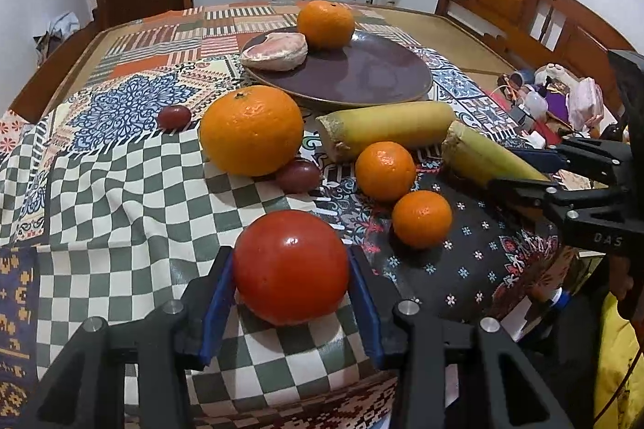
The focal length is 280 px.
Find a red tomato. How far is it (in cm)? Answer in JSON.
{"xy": [290, 262], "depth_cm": 9.4}
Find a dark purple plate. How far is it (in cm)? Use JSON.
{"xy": [375, 70], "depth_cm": 27.7}
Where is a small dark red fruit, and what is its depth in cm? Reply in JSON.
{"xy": [172, 116], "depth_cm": 20.6}
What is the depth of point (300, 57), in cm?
25.6
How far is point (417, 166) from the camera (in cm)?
19.4
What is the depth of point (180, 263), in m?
0.132
